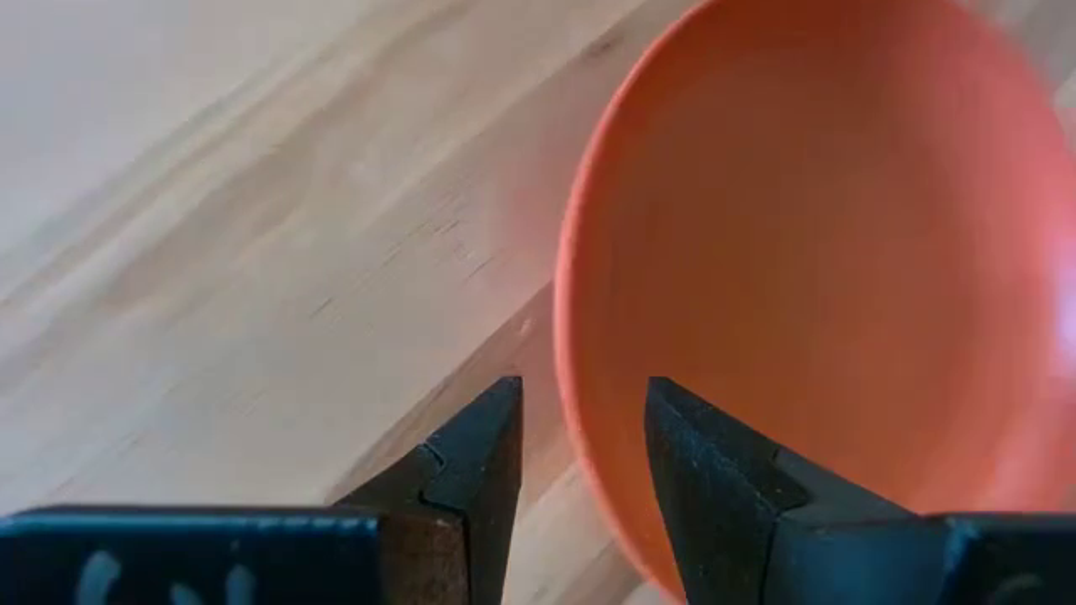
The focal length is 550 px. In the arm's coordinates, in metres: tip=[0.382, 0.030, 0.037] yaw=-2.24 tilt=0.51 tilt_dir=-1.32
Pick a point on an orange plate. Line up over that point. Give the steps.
Orange plate: at (819, 252)
Spot straight below the gripper: (559, 392)
Offset right in the picture ~ 0.101 m
Offset up in the picture ~ 0.040 m
Picture right, in the arm's axes = (cos(yaw), sin(yaw)) = (cos(-2.24), sin(-2.24)) = (-0.620, -0.784)
Picture up, in the arm's axes = (-sin(yaw), cos(yaw)) = (0.784, -0.620)
Move = offset right * picture right + offset up * picture up = 0.101 * (-0.620, -0.784) + 0.040 * (0.784, -0.620) = (-0.031, -0.104) m
New position = tip + move = (0.382, 0.030) + (-0.031, -0.104) = (0.351, -0.074) m
Distance to move = sqrt((-0.031)**2 + (-0.104)**2) = 0.109 m
Lined up before the move (within 0.02 m)? 0.109 >= 0.02, so no
